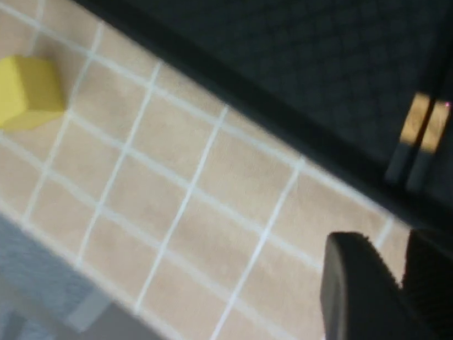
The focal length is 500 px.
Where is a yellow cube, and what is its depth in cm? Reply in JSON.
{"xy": [21, 101], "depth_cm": 29.8}
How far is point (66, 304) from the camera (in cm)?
115.7
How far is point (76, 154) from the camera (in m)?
0.32
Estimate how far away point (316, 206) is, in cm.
25.0
